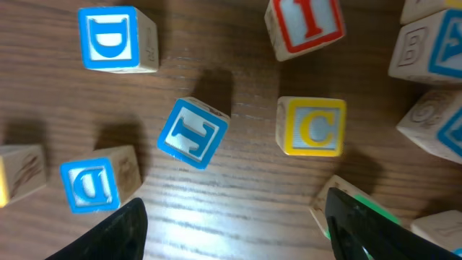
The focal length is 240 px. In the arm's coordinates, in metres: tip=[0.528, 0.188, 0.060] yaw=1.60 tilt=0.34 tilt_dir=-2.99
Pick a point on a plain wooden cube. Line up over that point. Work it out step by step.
Plain wooden cube: pixel (23, 170)
Where the gripper would land: (233, 172)
Error right in the image ≈ -0.131 m
Error up in the image ≈ 0.004 m
Image right, in the arm's axes = (cos(yaw), sin(yaw)) = (cos(1.60), sin(1.60)) = (-0.029, 1.000)
Image up, in the arm's axes = (-sin(yaw), cos(yaw)) = (-1.000, -0.029)
Move = error right × image right + error up × image up = -0.131 × (-0.029, 1.000) + 0.004 × (-1.000, -0.029) = (0.000, -0.131) m
Goal = tip + move = (0.528, 0.188) + (0.000, -0.131) = (0.528, 0.057) m
Distance to move = √(0.000² + (-0.131)²) = 0.131 m
Already lined up (within 0.02 m)? 0.131 ≥ 0.02, so no
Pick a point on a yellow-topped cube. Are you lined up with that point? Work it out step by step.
Yellow-topped cube: pixel (310, 120)
Where the gripper would land: (233, 172)
Error right in the image ≈ 0.041 m
Error up in the image ≈ 0.037 m
Image right, in the arm's axes = (cos(yaw), sin(yaw)) = (cos(1.60), sin(1.60)) = (-0.029, 1.000)
Image up, in the arm's axes = (-sin(yaw), cos(yaw)) = (-1.000, -0.029)
Move = error right × image right + error up × image up = 0.041 × (-0.029, 1.000) + 0.037 × (-1.000, -0.029) = (-0.038, 0.040) m
Goal = tip + move = (0.528, 0.188) + (-0.038, 0.040) = (0.490, 0.228) m
Distance to move = √((-0.038)² + 0.040²) = 0.055 m
Lined up (within 0.02 m)? 0.055 ≥ 0.02, so no
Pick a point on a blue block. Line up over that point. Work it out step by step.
Blue block: pixel (193, 133)
Where the gripper would land: (233, 172)
Error right in the image ≈ -0.020 m
Error up in the image ≈ 0.031 m
Image right, in the arm's axes = (cos(yaw), sin(yaw)) = (cos(1.60), sin(1.60)) = (-0.029, 1.000)
Image up, in the arm's axes = (-sin(yaw), cos(yaw)) = (-1.000, -0.029)
Move = error right × image right + error up × image up = -0.020 × (-0.029, 1.000) + 0.031 × (-1.000, -0.029) = (-0.030, -0.021) m
Goal = tip + move = (0.528, 0.188) + (-0.030, -0.021) = (0.498, 0.167) m
Distance to move = √((-0.030)² + (-0.021)²) = 0.037 m
Already lined up (within 0.02 m)? 0.037 ≥ 0.02, so no
